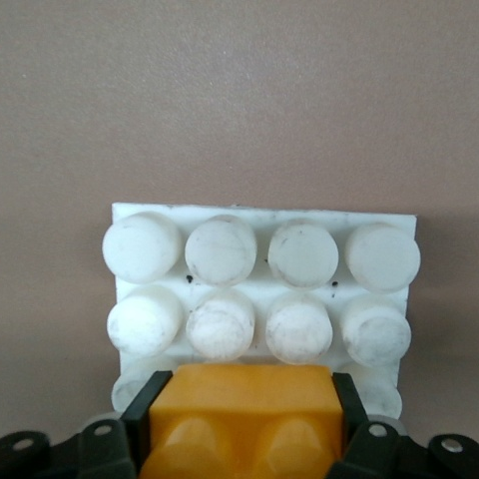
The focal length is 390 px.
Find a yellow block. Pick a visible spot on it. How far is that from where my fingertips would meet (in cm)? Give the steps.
Where the fingertips would meet: at (252, 390), depth ≈ 16.4 cm
Yellow block: at (228, 421), depth ≈ 11.9 cm
Forward = object depth − fingertip depth = 11.9 − 16.4 = -4.5 cm
Right of the fingertips ≈ -0.5 cm
Down from the fingertips ≈ -0.7 cm
Straight-line distance = √(forward² + right² + down²) = √((-4.5)² + (-0.5)² + (-0.7)²) = 4.6 cm
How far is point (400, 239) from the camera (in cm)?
14.7
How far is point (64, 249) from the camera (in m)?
0.170
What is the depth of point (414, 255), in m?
0.148
